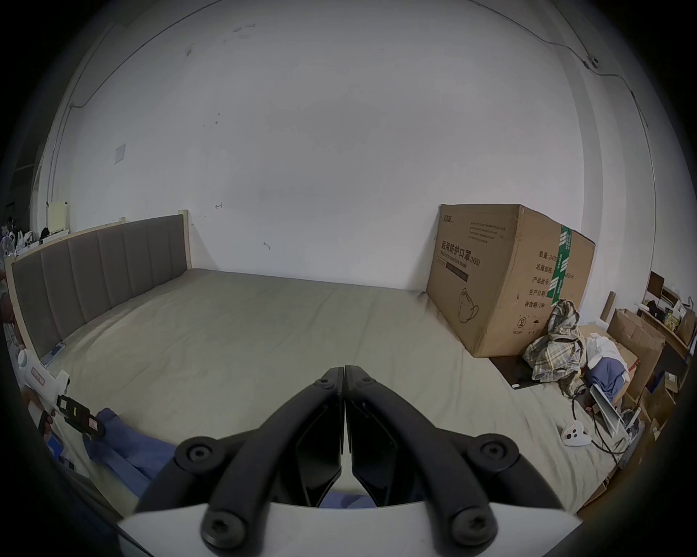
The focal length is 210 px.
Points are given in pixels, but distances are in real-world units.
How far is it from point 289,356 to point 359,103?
119.4 cm

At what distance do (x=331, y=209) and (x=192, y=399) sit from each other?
0.980 m

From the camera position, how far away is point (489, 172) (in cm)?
90.3

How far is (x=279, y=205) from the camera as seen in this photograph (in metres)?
1.022

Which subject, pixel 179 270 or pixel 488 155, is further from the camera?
pixel 179 270

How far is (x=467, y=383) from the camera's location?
0.459 meters

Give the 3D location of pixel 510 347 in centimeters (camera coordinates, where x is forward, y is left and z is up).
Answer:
(55.6, -56.8, -24.0)

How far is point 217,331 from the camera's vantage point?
1.854 feet

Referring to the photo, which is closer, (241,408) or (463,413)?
(241,408)

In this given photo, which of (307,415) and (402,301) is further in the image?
(402,301)

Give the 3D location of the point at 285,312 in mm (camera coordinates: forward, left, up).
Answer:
(756, 239, -125)

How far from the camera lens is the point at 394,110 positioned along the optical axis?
83.2cm

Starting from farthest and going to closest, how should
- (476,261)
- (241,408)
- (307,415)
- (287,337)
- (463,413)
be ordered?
(476,261)
(287,337)
(463,413)
(241,408)
(307,415)

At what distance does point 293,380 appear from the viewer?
1.452 feet

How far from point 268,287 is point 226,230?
483mm

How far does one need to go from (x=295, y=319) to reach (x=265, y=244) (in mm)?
582

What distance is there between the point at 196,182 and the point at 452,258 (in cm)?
150.5

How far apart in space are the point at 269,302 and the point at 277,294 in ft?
0.299

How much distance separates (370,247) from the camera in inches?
42.58

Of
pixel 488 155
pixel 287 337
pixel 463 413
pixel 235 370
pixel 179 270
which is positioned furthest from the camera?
pixel 179 270

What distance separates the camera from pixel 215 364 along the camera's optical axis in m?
0.434

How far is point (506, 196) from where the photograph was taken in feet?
3.071

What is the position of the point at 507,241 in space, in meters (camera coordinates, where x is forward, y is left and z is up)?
(0.480, -0.463, 0.110)
